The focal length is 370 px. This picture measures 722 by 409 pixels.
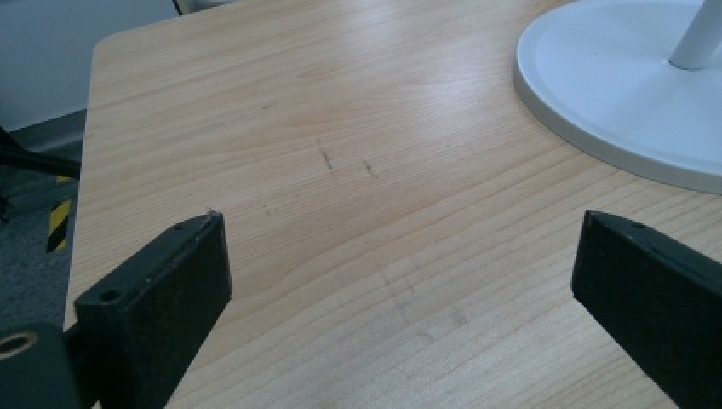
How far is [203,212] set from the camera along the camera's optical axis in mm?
212

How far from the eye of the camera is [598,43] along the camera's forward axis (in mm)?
260

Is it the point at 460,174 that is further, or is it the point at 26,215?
the point at 26,215

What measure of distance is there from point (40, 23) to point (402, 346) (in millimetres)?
1391

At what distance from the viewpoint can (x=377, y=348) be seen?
155 mm

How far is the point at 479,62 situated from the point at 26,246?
4.240 ft

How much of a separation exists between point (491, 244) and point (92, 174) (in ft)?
0.82

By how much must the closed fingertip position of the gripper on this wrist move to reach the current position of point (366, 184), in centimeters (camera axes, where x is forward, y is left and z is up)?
(9.9, 0.6, 1.9)

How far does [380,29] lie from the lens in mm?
326

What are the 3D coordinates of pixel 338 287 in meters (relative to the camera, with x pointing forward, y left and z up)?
(0.174, 0.011, -0.039)

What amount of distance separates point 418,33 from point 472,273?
0.752ft

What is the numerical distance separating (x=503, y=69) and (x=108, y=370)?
28.7 centimetres

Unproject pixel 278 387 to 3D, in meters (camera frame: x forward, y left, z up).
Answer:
(0.149, 0.034, -0.074)

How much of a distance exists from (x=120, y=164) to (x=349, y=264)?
6.96 inches

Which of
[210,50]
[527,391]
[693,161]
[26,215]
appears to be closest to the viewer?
[527,391]

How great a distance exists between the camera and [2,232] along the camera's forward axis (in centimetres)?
107.0

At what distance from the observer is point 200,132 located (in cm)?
25.8

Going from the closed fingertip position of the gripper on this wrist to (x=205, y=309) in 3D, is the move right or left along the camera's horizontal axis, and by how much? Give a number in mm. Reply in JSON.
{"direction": "left", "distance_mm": 45}

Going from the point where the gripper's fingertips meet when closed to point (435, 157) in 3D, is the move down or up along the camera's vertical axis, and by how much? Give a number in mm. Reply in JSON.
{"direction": "up", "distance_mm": 36}

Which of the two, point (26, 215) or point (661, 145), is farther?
point (26, 215)

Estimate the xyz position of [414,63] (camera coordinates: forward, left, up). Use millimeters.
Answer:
(286, -41, 109)

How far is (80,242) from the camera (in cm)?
20.6

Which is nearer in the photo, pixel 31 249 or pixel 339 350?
pixel 339 350

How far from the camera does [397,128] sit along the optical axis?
24.1 centimetres

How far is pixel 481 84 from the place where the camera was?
10.33 inches

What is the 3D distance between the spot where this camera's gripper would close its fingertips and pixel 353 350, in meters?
0.07

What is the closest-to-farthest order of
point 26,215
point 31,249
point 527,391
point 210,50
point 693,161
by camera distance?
point 527,391, point 693,161, point 210,50, point 31,249, point 26,215
